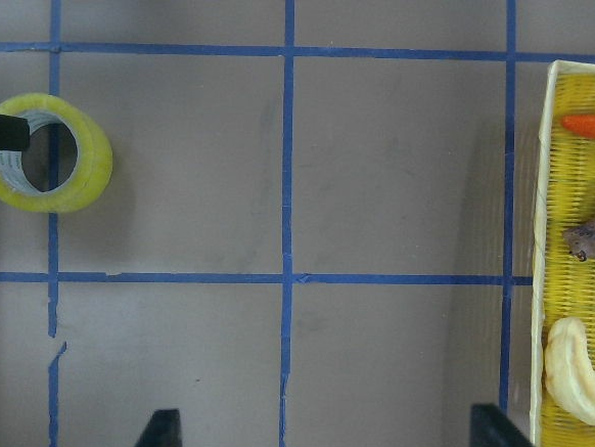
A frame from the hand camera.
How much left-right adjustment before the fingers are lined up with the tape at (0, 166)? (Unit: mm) Left by 283 millimeters.
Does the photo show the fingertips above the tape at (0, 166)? No.
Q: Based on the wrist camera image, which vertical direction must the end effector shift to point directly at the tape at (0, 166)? Up.
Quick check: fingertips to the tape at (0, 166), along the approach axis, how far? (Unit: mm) 295 millimeters.
